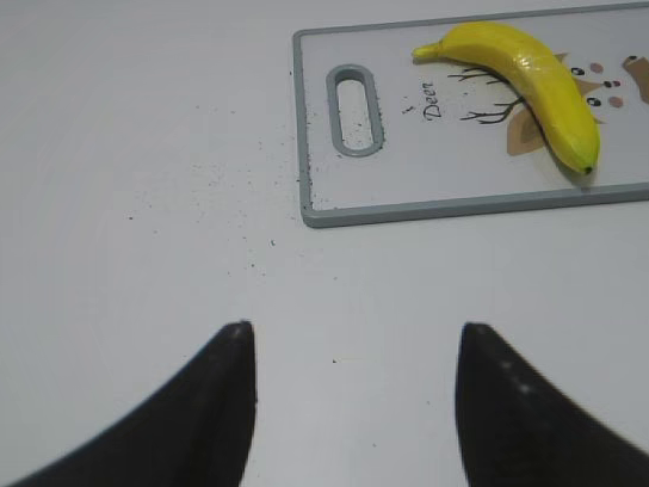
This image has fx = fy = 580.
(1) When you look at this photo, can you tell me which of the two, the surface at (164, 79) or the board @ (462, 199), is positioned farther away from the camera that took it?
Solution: the surface at (164, 79)
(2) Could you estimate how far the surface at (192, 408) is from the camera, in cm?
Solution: approx. 8.6cm
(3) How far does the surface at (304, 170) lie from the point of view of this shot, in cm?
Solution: approx. 44.5cm
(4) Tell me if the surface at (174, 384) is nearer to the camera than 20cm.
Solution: yes
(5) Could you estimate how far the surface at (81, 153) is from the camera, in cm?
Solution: approx. 48.4cm
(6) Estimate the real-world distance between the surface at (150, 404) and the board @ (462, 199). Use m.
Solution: approx. 0.351m
